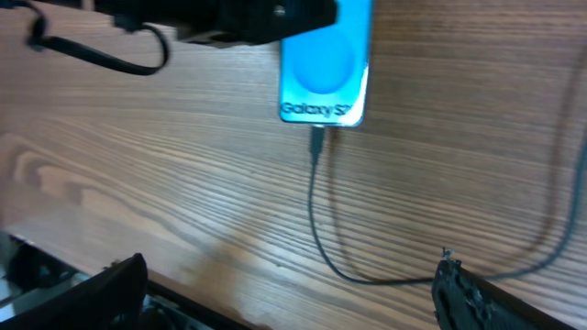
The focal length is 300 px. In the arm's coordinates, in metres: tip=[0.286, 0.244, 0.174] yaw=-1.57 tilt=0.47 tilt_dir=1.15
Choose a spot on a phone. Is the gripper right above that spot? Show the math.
Phone: at (325, 54)
Where the gripper would land: (381, 158)
Error right in the image ≈ -0.048 m
Error up in the image ≈ 0.086 m
Image right, in the arm's axes = (cos(yaw), sin(yaw)) = (cos(-1.57), sin(-1.57)) = (0.001, -1.000)
Image up, in the arm's axes = (-sin(yaw), cos(yaw)) = (1.000, 0.001)
Move = error right · image right + error up · image up = -0.048 · (0.001, -1.000) + 0.086 · (1.000, 0.001) = (0.086, 0.048) m
Goal = tip + move = (0.286, 0.244) + (0.086, 0.048) = (0.372, 0.292) m
Distance to move = √(0.086² + 0.048²) = 0.098 m
Lined up (within 0.02 m)? 0.098 ≥ 0.02, so no
